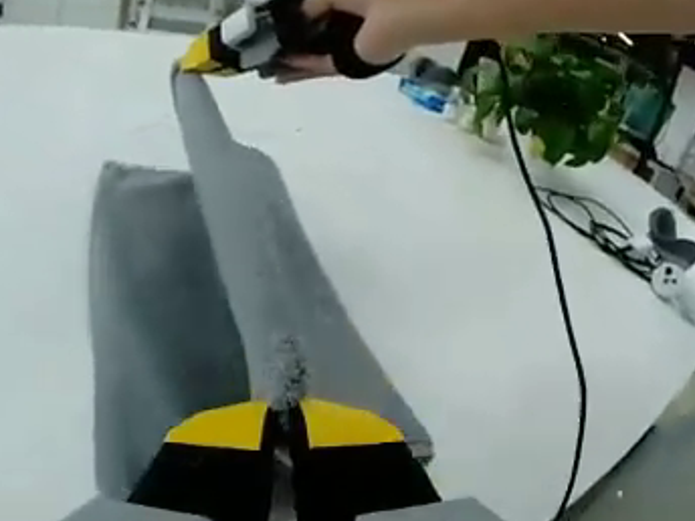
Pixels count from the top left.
The distance between the lens and the spot at pixel [524, 511] is 9.4in.
The vector from the grey towel at [164, 301] to the potted green plant at [558, 99] has a length of 31.2in.
The range from the camera to the grey towel at [164, 301] is 11.3in.
Along the camera's viewing axis, the potted green plant at [558, 99] is 29.0in out.
The camera sees the spot at pixel [136, 188] at a depth of 14.8in.
